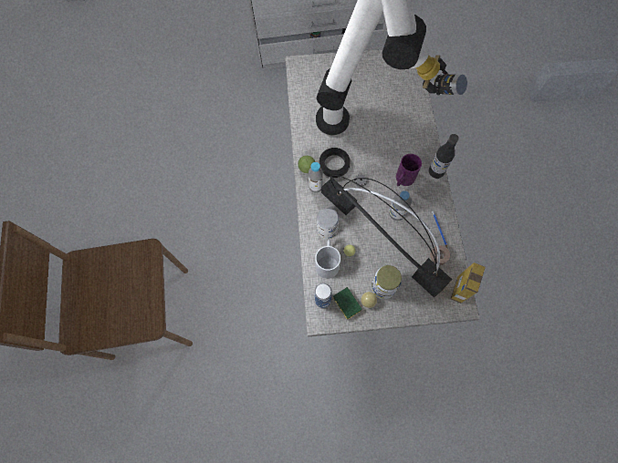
[INFO] sensor-to-bottle at x=399, y=209 distance (metres): 1.46
[INFO] the ball at x=369, y=300 observed depth (metres): 1.41
[INFO] pixel x=21, y=409-the can at x=327, y=223 closer to camera: can at x=327, y=223
[INFO] deeper object, pixel x=339, y=202 vs pixel x=476, y=340: pixel x=476, y=340
